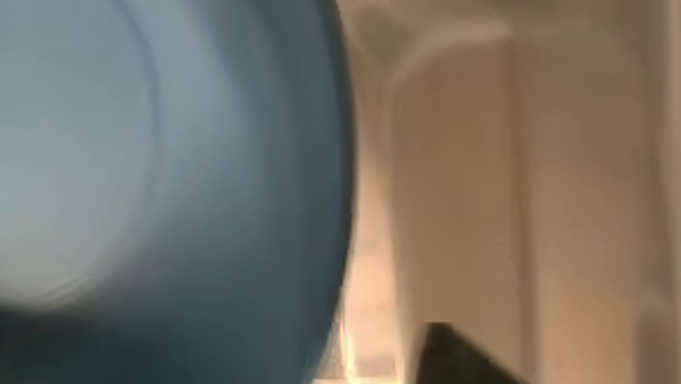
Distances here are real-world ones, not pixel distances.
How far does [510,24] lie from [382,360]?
9.4 cm

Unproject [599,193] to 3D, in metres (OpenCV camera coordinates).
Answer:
(0.063, -0.001, 0.202)

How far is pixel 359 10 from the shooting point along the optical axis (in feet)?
0.626

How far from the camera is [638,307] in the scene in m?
0.208

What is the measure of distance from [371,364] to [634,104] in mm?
94

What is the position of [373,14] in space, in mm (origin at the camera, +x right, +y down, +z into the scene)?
(8, -45, 191)

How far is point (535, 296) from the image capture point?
0.207 metres

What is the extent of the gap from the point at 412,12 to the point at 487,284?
73 millimetres

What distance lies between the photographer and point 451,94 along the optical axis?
19.6cm

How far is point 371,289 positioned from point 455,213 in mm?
30

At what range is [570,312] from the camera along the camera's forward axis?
208mm

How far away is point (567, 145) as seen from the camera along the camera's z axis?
0.199m

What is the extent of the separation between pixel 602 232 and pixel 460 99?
4.8 cm

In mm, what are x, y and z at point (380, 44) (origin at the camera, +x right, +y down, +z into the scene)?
(10, -38, 193)

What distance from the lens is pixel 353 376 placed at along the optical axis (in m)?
0.212

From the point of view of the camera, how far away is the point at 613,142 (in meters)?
0.199

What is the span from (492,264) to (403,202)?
0.090ft

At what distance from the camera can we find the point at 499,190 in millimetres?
201
